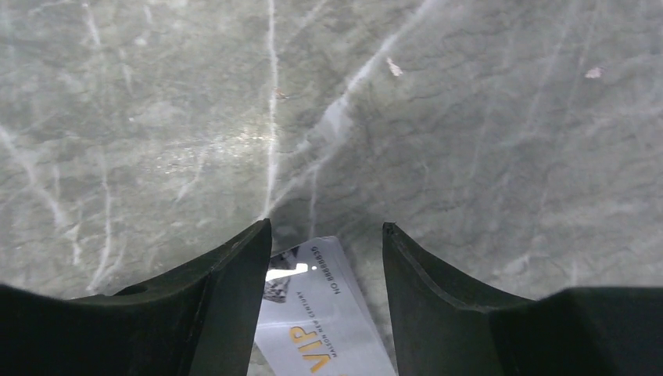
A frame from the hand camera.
Camera distance of the point at (416, 322)? Measure in mm. Tell me briefly. Answer: Its depth is about 82 millimetres.
How far back from the lens is the point at (132, 225)? Measure in mm. Tell me briefly. Answer: Close to 161 millimetres.
I want to know how far the point at (429, 92) is from the camera. Measure in mm. Tell me briefly. Answer: 137 millimetres from the camera.
Where along the depth axis is the point at (101, 117), counting from the camera? Measure in mm. Tell me briefly. Answer: It's about 148 millimetres away.
checking depth order, the point at (149, 283) or the point at (321, 31) nearer the camera? Tell me briefly. Answer: The point at (149, 283) is closer.
Can you estimate how far the point at (429, 92) is from the point at (416, 322)? Measure in mm. Tell me briefly. Answer: Looks like 91 millimetres.
how far between the point at (330, 133) and the point at (132, 225)
Measure in mm. Tell me briefly. Answer: Best guess: 105 millimetres.
